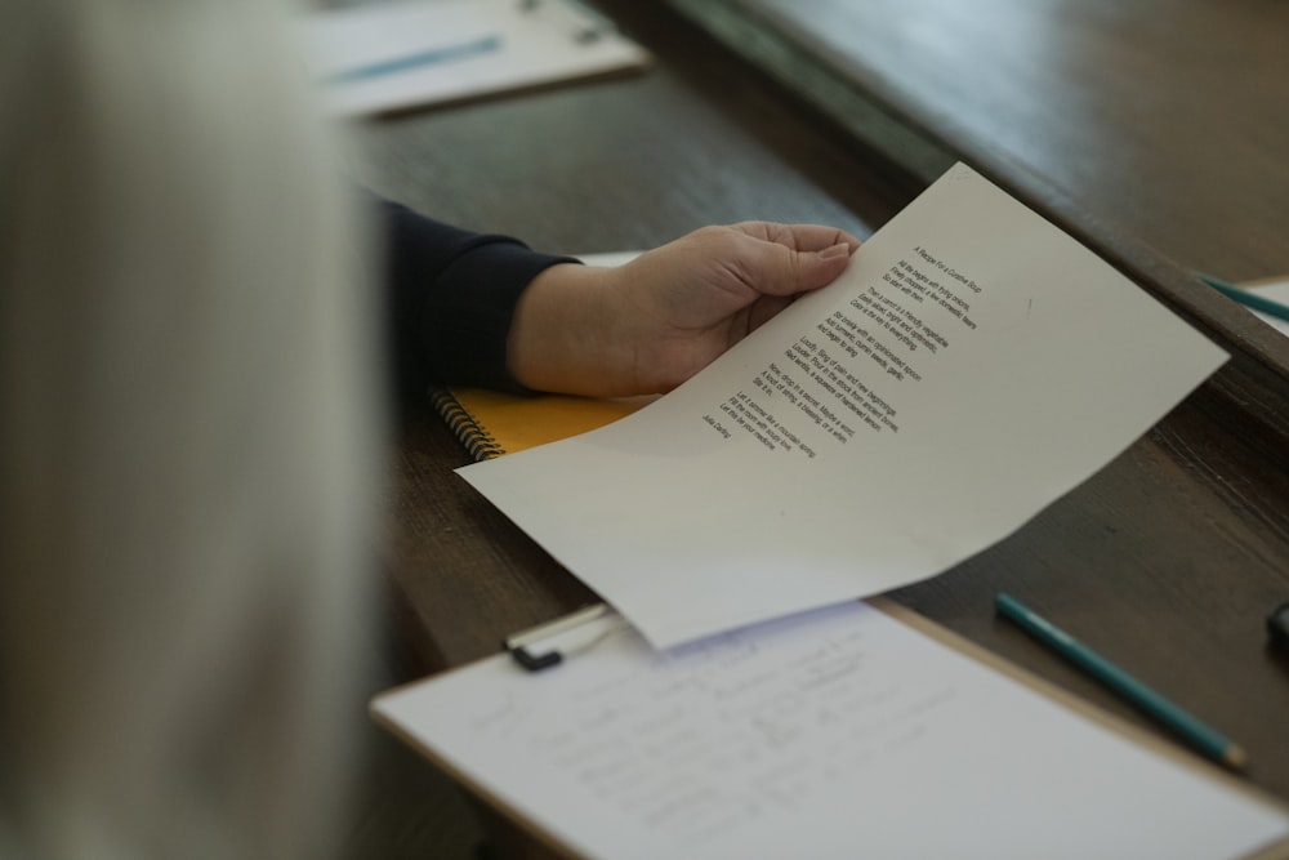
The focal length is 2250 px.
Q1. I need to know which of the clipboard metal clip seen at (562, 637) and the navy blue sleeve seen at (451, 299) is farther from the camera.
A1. The navy blue sleeve

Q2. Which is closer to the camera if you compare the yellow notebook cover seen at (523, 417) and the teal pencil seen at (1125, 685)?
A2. The teal pencil

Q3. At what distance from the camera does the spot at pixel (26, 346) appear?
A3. 77.0 cm

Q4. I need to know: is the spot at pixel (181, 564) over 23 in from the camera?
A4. Yes

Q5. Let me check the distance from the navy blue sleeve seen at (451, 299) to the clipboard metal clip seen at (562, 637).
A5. 27.9 cm

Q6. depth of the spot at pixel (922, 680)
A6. 96.6 cm

